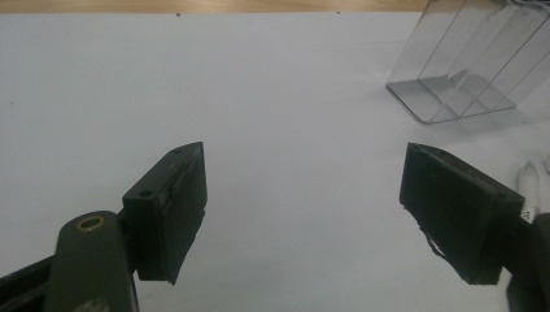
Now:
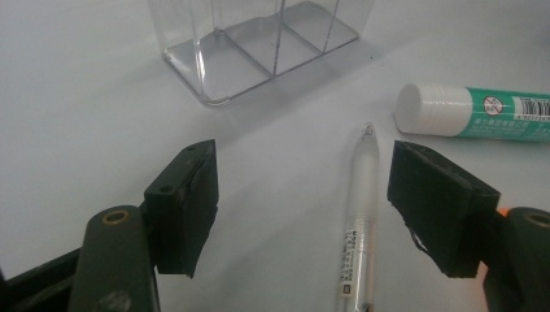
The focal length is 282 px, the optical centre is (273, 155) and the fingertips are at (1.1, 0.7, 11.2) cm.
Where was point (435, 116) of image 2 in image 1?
out of view
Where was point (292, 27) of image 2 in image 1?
[471, 90]
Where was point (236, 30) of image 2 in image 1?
[428, 82]
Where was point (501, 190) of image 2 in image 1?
out of view
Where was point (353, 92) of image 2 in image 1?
[513, 141]
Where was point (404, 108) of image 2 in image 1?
out of view
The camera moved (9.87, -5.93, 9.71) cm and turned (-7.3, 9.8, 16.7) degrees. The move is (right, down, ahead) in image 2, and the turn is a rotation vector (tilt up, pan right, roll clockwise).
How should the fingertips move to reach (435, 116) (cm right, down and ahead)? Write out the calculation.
Match in image 1: out of view, so can't triangulate
Estimated depth ≈ 13.2 cm
Right of the camera = (x - centre x) * depth / focal length = (435 - 273) * 13.2 / 282 = 7.6 cm
Down from the camera = (y - centre y) * depth / focal length = (116 - 155) * 13.2 / 282 = -1.8 cm
Offset = (right, down, depth) - fingertips = (7.6, -1.8, 13.2) - (1.1, 0.7, 11.2) = (6.5, -2.5, 2.0) cm
Would the fingertips close on that exact spot? no
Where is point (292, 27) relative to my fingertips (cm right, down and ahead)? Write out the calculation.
Match in image 1: (471, 90)
Lens distortion: small
With the camera's turn undone = (471, 90) rotated by (7.3, -9.8, -16.7) degrees = (384, 13)
Shift in x = 384 - 292 = 92 px
Pixels from centre = 384 - 273 = 111 px
Depth = (focal length * move right - pixels from centre * move ahead) / shift = (282 * 9.87 - 111 * 9.71) / 92 = (2783.34 - 1077.81) / 92 = 1705.53 / 92 = 18.5 cm
Right of the camera = (x - centre x) * depth / focal length = (292 - 273) * 18.5 / 282 = 1.2 cm
Down from the camera = (y - centre y) * depth / focal length = (27 - 155) * 18.5 / 282 = -8.4 cm
Offset = (right, down, depth) - fingertips = (1.2, -8.4, 18.5) - (1.1, 0.7, 11.2) = (0.1, -9.1, 7.3) cm
Would the fingertips close on that exact spot? no
